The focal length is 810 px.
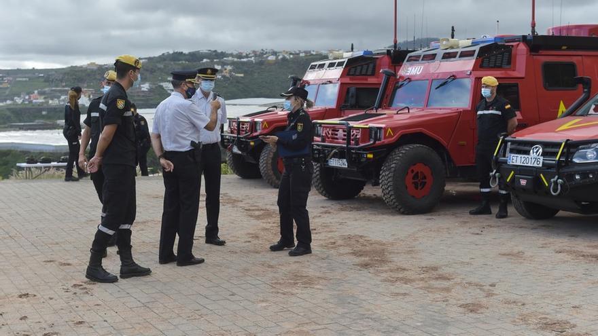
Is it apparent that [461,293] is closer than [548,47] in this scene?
Yes

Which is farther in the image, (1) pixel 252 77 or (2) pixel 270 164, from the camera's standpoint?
(1) pixel 252 77

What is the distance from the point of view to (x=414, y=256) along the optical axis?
26.2ft

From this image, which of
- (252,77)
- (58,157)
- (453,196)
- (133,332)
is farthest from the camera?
(252,77)

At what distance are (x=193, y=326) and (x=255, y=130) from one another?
8.76 m

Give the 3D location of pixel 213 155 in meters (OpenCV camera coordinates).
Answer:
(-0.92, -0.14, 8.64)

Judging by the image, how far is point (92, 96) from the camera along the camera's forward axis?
32.2 ft

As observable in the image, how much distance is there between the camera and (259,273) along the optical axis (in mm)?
7250

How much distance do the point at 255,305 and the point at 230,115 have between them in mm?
10684

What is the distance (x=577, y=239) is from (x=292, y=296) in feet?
12.6

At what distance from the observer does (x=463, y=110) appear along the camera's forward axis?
11109 millimetres

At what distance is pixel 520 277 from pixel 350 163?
4.24 meters

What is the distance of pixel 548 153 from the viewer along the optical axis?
29.0 feet

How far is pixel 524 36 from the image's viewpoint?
1137cm

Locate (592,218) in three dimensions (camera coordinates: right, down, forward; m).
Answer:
(3.70, 0.64, 10.16)

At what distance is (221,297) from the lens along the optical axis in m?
6.37

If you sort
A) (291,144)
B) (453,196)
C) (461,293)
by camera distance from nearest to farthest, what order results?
1. (461,293)
2. (291,144)
3. (453,196)

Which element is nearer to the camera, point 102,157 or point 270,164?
point 102,157

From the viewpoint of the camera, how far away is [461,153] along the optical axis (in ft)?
36.9

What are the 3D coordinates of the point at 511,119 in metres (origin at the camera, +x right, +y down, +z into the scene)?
(2.71, -0.62, 10.29)

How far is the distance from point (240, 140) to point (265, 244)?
19.3 ft

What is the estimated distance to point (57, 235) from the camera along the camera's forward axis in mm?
9375

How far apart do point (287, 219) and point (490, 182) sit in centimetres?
282
